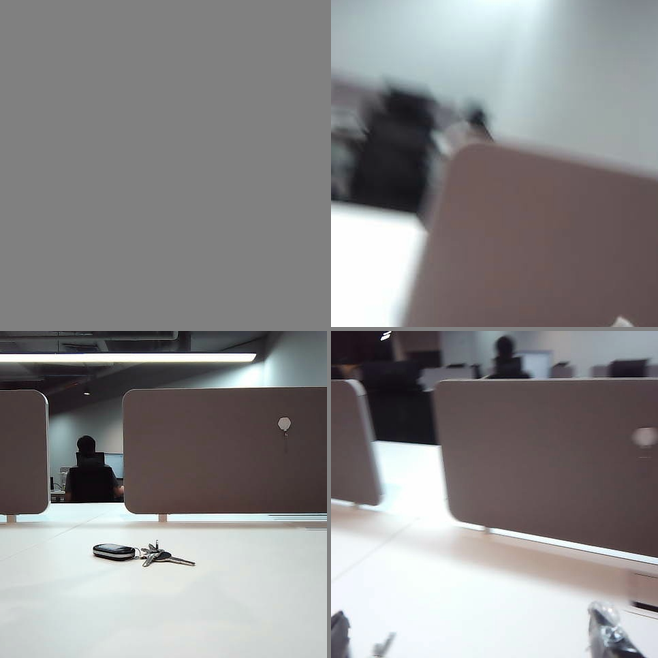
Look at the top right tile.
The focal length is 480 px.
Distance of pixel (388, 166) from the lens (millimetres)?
2916 millimetres
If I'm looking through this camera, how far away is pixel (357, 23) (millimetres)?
3923 millimetres
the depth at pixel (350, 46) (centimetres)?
393.7 centimetres
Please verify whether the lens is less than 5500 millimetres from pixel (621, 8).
yes
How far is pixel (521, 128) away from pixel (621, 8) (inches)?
47.1 inches
